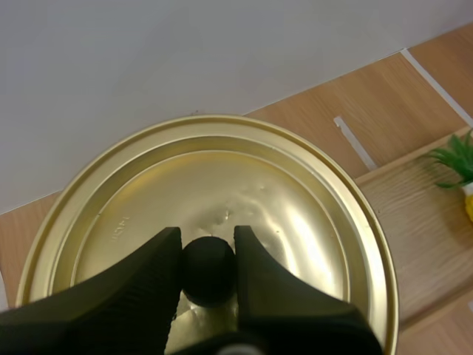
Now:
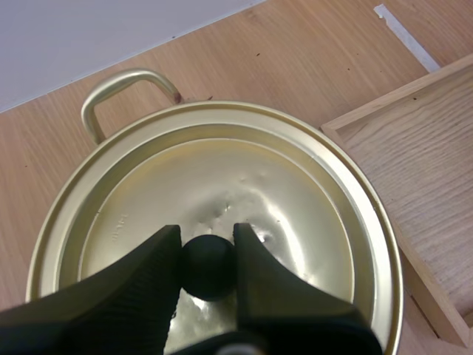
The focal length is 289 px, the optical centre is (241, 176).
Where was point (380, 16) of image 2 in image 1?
[338, 125]
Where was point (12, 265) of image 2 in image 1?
hidden
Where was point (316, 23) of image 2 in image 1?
[292, 128]
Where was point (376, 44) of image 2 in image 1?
[333, 146]
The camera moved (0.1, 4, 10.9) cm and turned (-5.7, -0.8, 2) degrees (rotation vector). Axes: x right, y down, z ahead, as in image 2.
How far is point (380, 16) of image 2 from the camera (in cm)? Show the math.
In image 1: (338, 125)
Lens distortion: small
With the camera's turn undone = (338, 125) rotated by (5.7, 0.8, -2) degrees = (342, 91)
Parallax in y = 91 - 16 = 75 px
Pixels from centre = 91 - 176 = -85 px
Depth = (focal length × move down - pixels from centre × move ahead) / parallax = (289 × 4 - (-85) × 10.9) / 75 = (1156 - (-926.5)) / 75 = 2082.5 / 75 = 27.8 cm
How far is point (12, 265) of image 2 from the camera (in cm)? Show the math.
In image 1: hidden, so can't triangulate
Depth ≈ 20.6 cm
